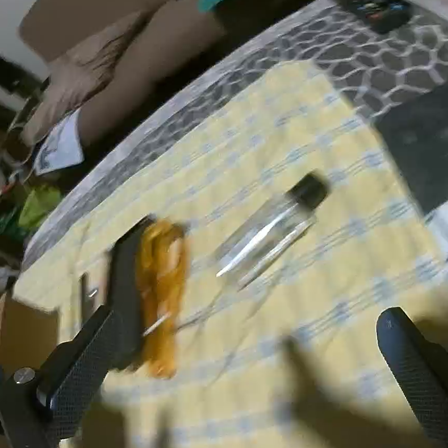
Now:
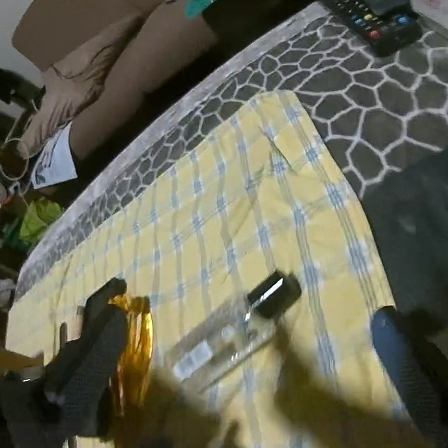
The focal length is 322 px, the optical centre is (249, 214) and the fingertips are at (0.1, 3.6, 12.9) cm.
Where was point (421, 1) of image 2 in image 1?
out of view
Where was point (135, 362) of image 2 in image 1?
[172, 280]
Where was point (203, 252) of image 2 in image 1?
[238, 179]
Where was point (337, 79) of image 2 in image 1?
[345, 50]
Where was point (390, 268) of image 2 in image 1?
[400, 163]
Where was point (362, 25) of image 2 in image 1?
[365, 11]
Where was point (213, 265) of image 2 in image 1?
[249, 186]
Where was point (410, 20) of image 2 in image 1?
[403, 7]
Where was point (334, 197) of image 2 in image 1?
[351, 125]
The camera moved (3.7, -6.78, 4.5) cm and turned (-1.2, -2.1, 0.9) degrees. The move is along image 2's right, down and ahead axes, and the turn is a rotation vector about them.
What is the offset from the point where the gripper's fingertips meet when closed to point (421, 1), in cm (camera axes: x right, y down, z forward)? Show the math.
In image 1: out of view, so can't triangulate
Estimated depth ~ 17.6 cm
Right of the camera ~ 12.8 cm
Down from the camera ~ -15.9 cm
From the fingertips = (right, down, depth) - fingertips = (12.8, -15.9, 17.6) - (0.1, 3.6, 12.9) = (12.7, -19.5, 4.7) cm
If I closed now, would that point be between the fingertips? no
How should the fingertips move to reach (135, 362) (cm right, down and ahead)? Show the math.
In image 1: (172, 280)
Lens distortion: too large to triangulate
Estimated depth ~ 22.8 cm
Right of the camera ~ -9.2 cm
Down from the camera ~ 12.0 cm
From the fingertips = (right, down, depth) - fingertips = (-9.2, 12.0, 22.8) - (0.1, 3.6, 12.9) = (-9.3, 8.4, 9.9) cm
If I closed now, would that point be between the fingertips? no
